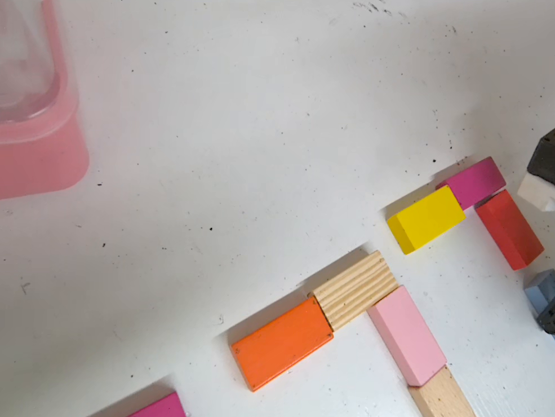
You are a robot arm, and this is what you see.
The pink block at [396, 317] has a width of 0.031 metres.
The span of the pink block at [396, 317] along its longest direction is 0.059 metres.
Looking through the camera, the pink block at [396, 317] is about 0.261 metres away.
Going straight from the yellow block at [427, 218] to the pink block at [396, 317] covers 0.080 metres.
